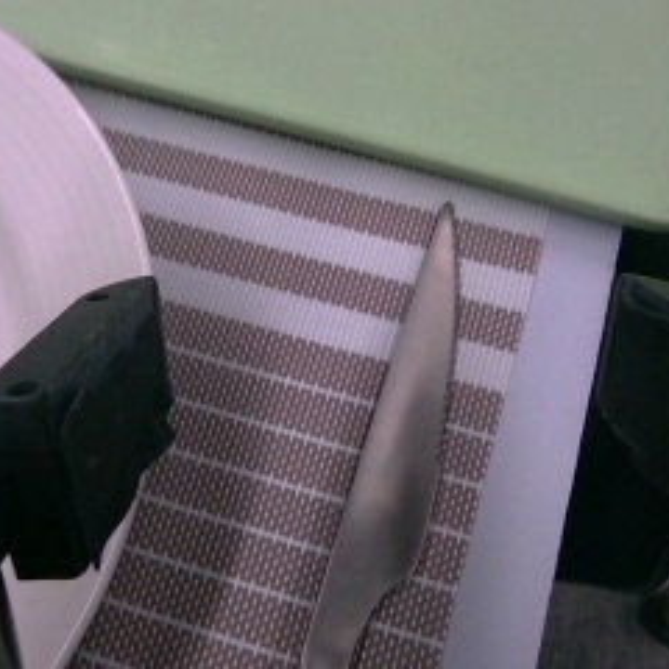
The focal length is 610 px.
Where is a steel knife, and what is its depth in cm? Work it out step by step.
Pixel: (400, 450)
Edge pixels: (370, 434), (442, 454)
Size in the image = sqrt((442 - 370)**2 + (454 - 434)**2) = 75 px
Actual size ~ 1.9 cm
Depth = focal length * actual size / size in the image = 610 * 1.9 / 75 = 15.5 cm
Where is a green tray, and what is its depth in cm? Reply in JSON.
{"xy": [478, 96], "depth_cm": 17.9}
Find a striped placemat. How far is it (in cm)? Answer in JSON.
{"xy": [266, 419], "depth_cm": 16.0}
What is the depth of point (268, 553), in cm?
15.1
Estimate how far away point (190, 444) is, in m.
0.16
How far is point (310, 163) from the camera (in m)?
0.17
